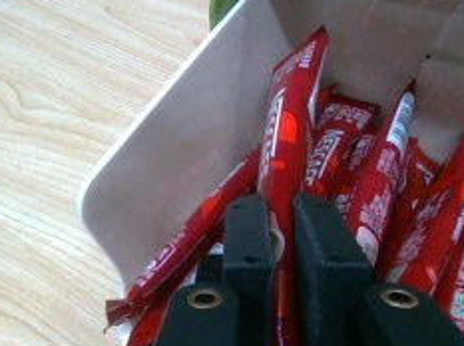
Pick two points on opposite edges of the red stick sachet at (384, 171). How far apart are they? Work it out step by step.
True span ≈ 1.3 cm
Endpoints: (363, 165), (399, 176)
Span in the image = sqrt((399 - 363)^2 + (176 - 165)^2) = 38 px
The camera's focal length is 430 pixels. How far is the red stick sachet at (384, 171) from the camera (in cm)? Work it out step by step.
Distance = focal length * true span / span in the image = 430 * 1.3 / 38 = 14.7 cm
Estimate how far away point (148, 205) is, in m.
0.138
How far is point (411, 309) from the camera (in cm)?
6.9
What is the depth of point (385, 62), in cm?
17.8
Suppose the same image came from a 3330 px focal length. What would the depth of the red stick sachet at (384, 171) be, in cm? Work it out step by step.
Distance = focal length * true span / span in the image = 3330 * 1.3 / 38 = 113.9 cm
